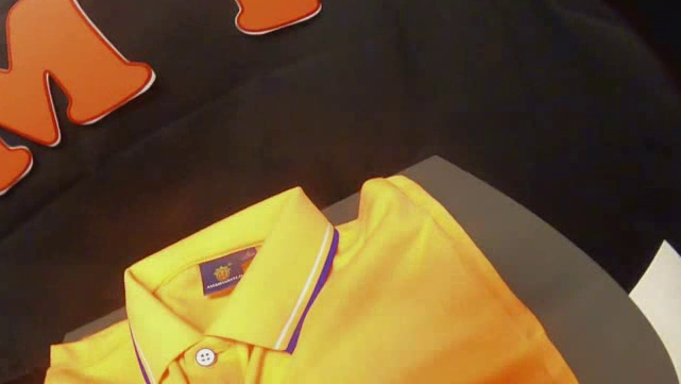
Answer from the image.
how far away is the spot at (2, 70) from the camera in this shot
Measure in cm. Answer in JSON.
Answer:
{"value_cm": 32.5}
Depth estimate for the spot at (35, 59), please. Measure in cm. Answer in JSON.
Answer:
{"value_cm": 35.5}
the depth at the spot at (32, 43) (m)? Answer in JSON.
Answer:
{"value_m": 0.340}
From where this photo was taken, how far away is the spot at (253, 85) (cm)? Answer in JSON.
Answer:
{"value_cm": 57.2}
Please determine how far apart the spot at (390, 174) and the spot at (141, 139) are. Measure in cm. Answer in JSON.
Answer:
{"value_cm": 52.6}
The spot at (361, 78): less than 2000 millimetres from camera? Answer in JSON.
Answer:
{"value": true}
